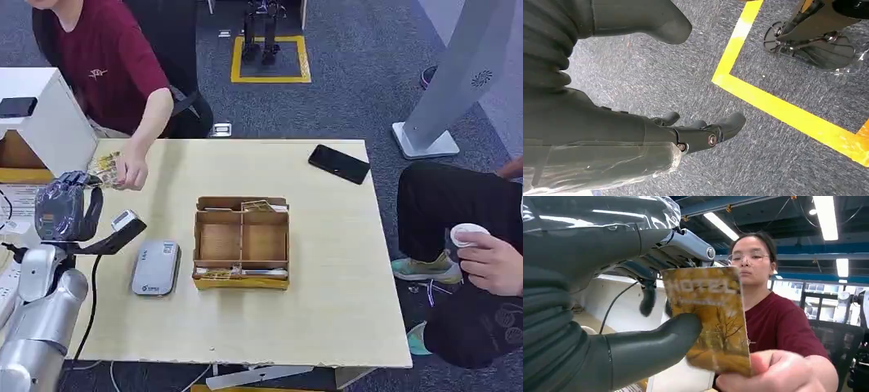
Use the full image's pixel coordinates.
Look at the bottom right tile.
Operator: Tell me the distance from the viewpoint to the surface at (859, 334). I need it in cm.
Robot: 57.0 centimeters
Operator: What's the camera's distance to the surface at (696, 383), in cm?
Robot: 39.4 centimeters
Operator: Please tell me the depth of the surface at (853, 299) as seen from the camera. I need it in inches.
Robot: 57.0 inches
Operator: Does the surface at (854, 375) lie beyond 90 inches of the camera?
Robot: no
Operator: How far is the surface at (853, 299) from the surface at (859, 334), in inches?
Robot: 46.1 inches
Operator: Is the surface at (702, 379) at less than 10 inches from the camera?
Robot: no
